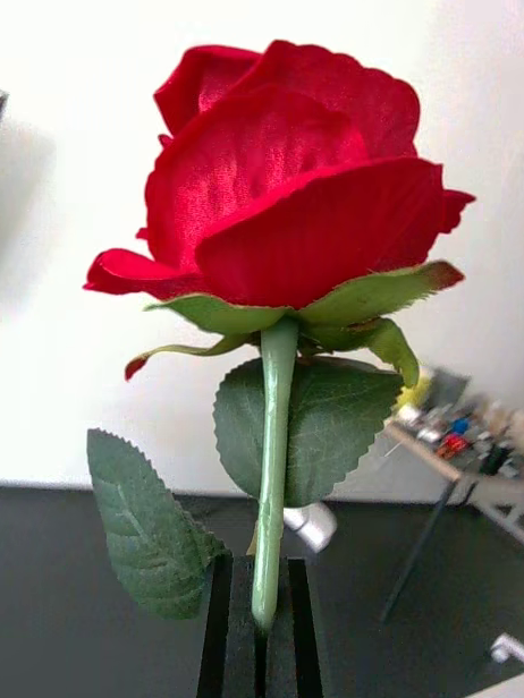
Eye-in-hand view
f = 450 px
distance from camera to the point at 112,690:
1.22 m
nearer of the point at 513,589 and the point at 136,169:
the point at 136,169
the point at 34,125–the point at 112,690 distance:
1.68 m
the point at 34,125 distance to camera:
1.38 m
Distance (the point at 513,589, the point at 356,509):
0.93 m
